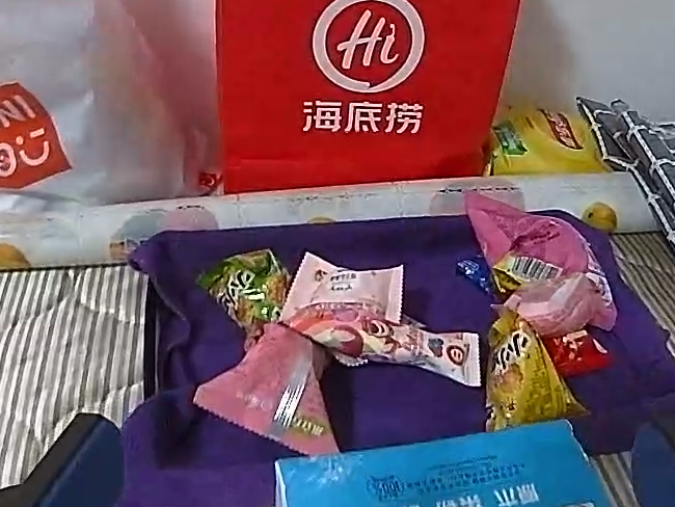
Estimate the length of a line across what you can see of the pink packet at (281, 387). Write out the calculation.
Actual size ≈ 5.8 cm
Endpoints: (260, 434), (305, 338)
Size in pixels = √((305 − 260)² + (434 − 338)²) = 106 px
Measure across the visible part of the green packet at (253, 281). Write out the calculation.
Actual size ≈ 4.9 cm
Endpoints: (225, 310), (277, 258)
Size in pixels = √((277 − 225)² + (310 − 258)²) = 74 px
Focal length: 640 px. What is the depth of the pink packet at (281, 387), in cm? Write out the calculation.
Distance from the camera = focal length × actual size / size in pixels = 640 × 5.8 / 106 = 35.0 cm
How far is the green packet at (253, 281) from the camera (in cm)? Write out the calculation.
Distance from the camera = focal length × actual size / size in pixels = 640 × 4.9 / 74 = 42.4 cm
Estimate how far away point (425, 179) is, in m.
0.543
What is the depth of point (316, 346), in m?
0.370
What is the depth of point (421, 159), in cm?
53.2
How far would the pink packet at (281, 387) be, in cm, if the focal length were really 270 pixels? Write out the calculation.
Distance from the camera = focal length × actual size / size in pixels = 270 × 5.8 / 106 = 14.8 cm
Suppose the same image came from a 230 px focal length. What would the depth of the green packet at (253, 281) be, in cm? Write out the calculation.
Distance from the camera = focal length × actual size / size in pixels = 230 × 4.9 / 74 = 15.2 cm
